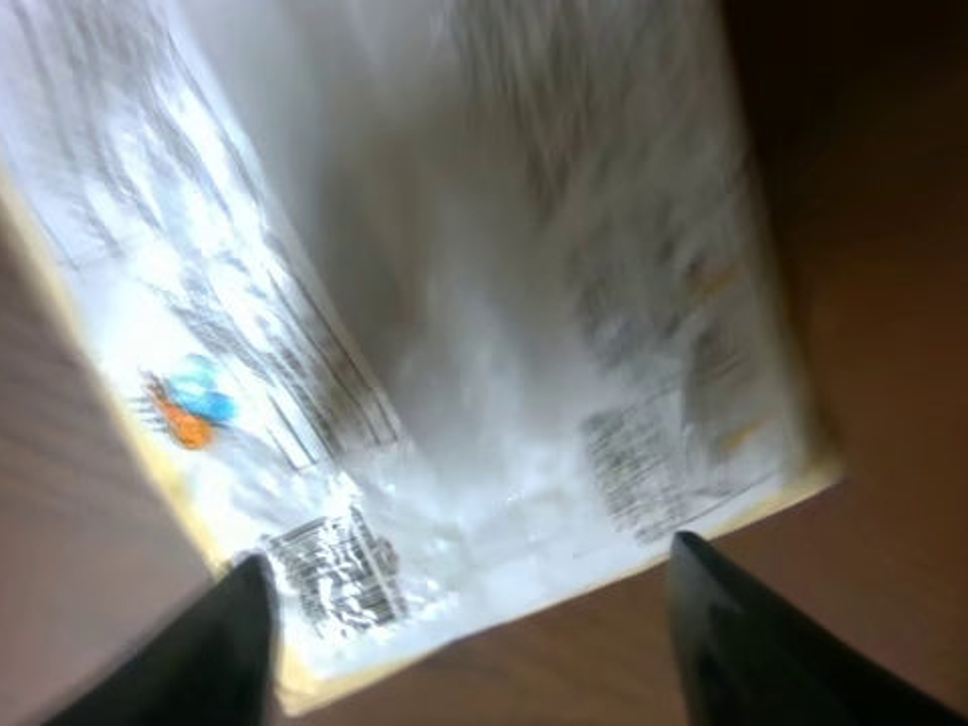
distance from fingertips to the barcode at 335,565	8.4 centimeters.
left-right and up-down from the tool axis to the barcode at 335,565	Left by 3.1 centimeters, down by 4.9 centimeters.
